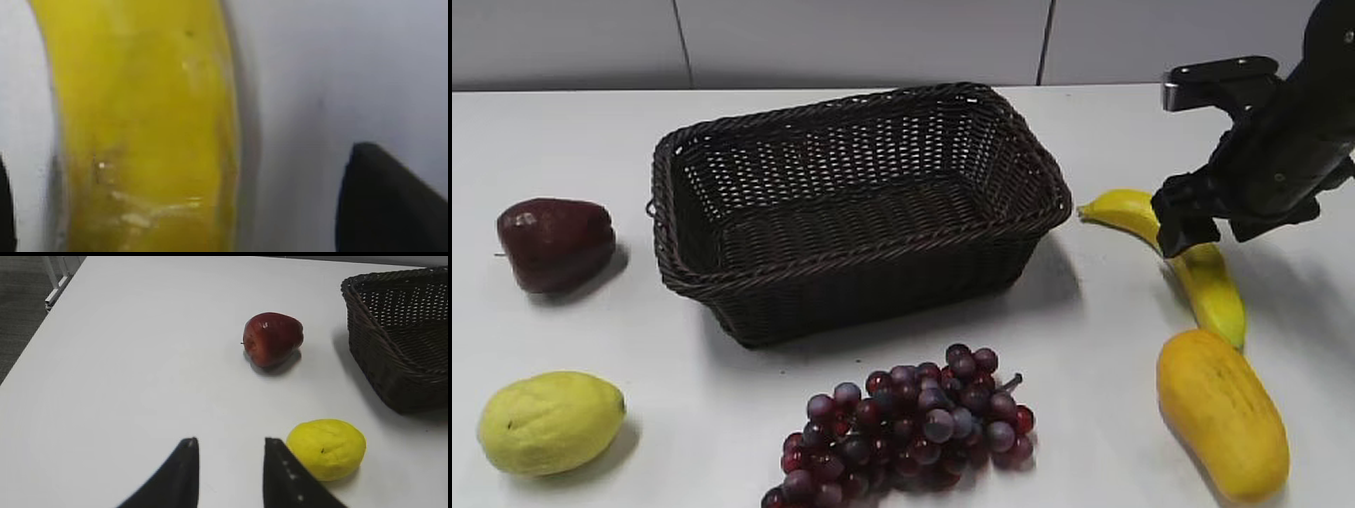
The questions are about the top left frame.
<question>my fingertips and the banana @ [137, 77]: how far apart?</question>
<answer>1.1 inches.</answer>
